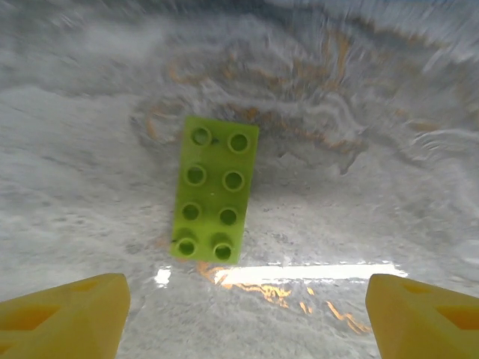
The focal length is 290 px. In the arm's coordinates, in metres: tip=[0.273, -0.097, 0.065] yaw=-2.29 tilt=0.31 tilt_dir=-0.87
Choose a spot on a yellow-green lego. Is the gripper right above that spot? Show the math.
Yellow-green lego: at (213, 188)
Going straight down, the gripper lands at: (243, 247)
Gap right in the image ≈ -0.012 m
Gap up in the image ≈ 0.026 m
Image right, in the arm's axes = (cos(yaw), sin(yaw)) = (cos(-2.29), sin(-2.29)) = (-0.659, -0.752)
Image up, in the arm's axes = (-sin(yaw), cos(yaw)) = (0.752, -0.659)
Move = gap right · image right + gap up · image up = -0.012 · (-0.659, -0.752) + 0.026 · (0.752, -0.659) = (0.027, -0.008) m
New position = tip + move = (0.273, -0.097) + (0.027, -0.008) = (0.300, -0.105) m
Length of the move = √(0.027² + (-0.008)²) = 0.028 m
Lined up (within 0.02 m)? 0.028 ≥ 0.02, so no
